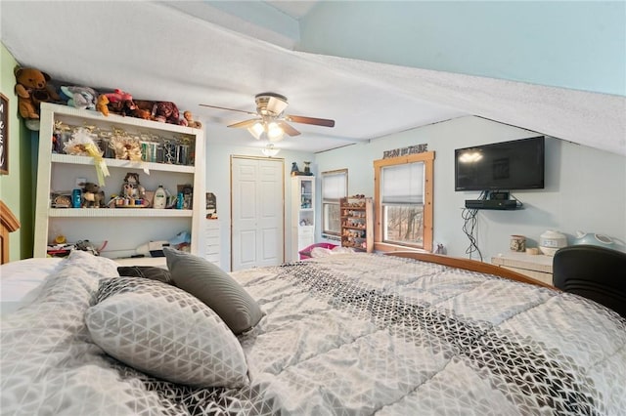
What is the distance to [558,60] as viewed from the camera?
70 cm

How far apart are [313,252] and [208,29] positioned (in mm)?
3630

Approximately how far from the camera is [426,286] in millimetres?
1558

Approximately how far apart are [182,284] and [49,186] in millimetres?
1942

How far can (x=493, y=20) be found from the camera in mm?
771

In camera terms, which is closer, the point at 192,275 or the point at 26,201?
the point at 192,275

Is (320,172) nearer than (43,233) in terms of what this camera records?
No

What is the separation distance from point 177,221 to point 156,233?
228 mm

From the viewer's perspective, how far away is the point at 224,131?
3828mm

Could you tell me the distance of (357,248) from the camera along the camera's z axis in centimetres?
445

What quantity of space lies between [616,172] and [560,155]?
39 cm

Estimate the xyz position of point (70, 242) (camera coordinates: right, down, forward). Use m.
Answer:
(-2.13, 0.31, 2.39)

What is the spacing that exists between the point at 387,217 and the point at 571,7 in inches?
149

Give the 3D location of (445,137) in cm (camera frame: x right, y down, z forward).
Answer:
(165, -88, 339)

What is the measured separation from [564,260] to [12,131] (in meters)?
3.66

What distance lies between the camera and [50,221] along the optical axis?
7.64 feet

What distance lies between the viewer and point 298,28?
1449 mm

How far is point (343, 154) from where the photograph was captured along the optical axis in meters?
4.95

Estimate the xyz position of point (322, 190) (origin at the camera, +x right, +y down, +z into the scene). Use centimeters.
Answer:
(19, -35, 552)

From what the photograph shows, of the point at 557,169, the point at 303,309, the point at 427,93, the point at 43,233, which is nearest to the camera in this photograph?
the point at 303,309

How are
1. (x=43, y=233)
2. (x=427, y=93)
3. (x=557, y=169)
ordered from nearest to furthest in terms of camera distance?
1. (x=427, y=93)
2. (x=43, y=233)
3. (x=557, y=169)

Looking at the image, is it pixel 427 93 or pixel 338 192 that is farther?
pixel 338 192

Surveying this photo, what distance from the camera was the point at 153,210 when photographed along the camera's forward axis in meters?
2.58
